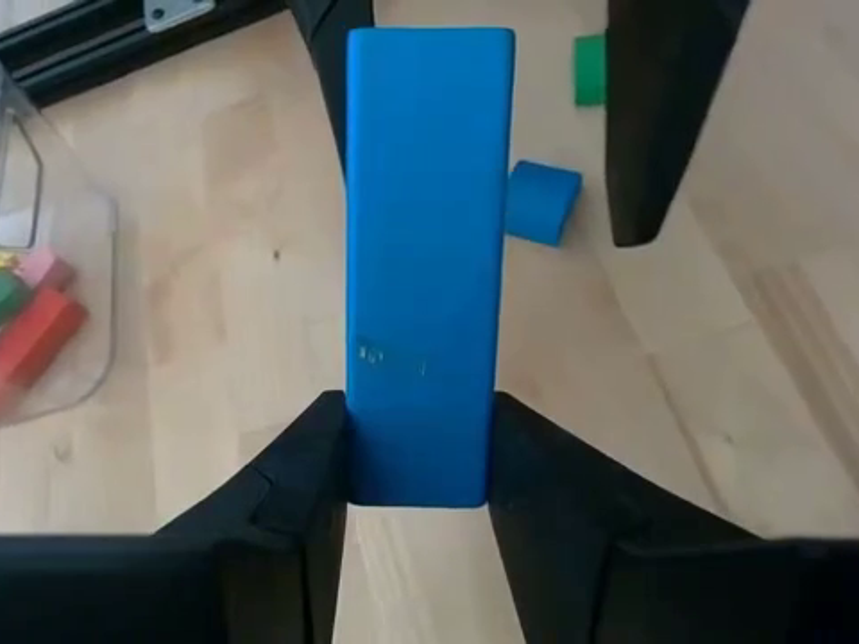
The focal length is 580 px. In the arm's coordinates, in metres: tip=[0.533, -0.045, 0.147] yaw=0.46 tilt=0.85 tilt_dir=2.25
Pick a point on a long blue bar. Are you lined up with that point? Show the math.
Long blue bar: pixel (428, 253)
Going straight down, the gripper lands at: (414, 429)
Offset right in the image ≈ 0.008 m
Offset up in the image ≈ 0.017 m
Image right, in the arm's axes = (cos(yaw), sin(yaw)) = (cos(0.46), sin(0.46)) = (0.896, 0.444)
Image up, in the arm's axes = (-sin(yaw), cos(yaw)) = (-0.444, 0.896)
Move = offset right · image right + offset up · image up = 0.008 · (0.896, 0.444) + 0.017 · (-0.444, 0.896) = (0.000, 0.019) m
Target = tip + move = (0.533, -0.045) + (0.000, 0.019) = (0.533, -0.026) m
Distance to move = √(0.000² + 0.019²) = 0.019 m
Lined up (within 0.02 m)? 0.019 < 0.02, so yes
